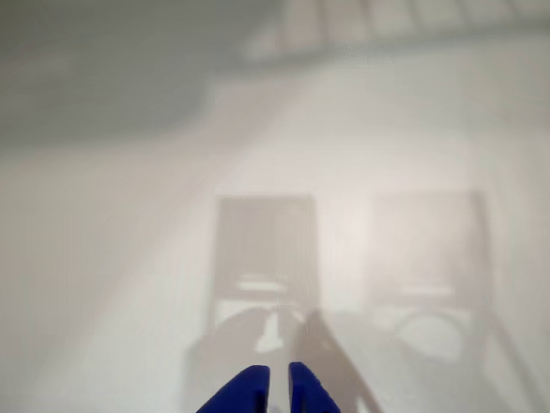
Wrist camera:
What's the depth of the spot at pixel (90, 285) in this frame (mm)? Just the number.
162
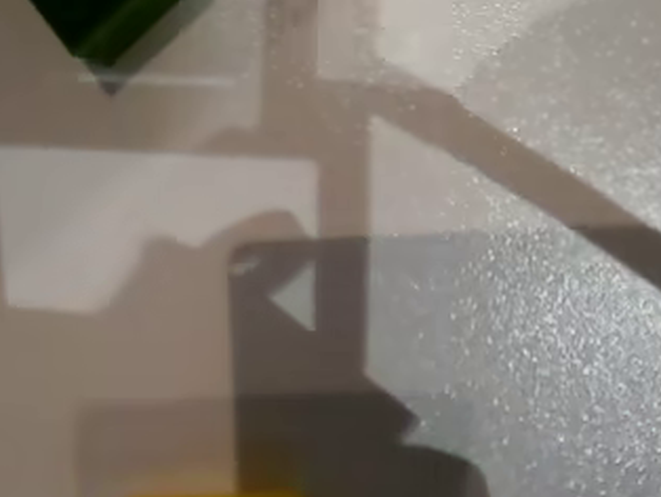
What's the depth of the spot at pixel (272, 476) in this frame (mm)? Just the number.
96
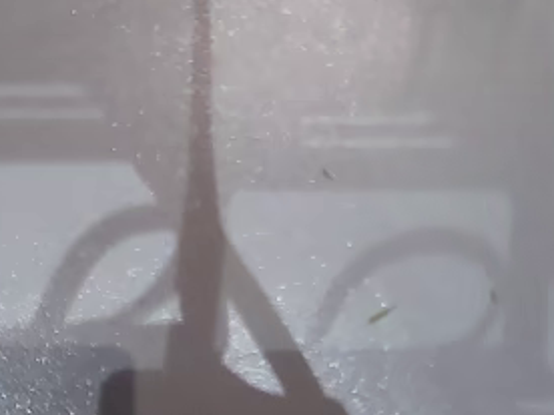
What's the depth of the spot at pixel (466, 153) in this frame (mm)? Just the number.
88
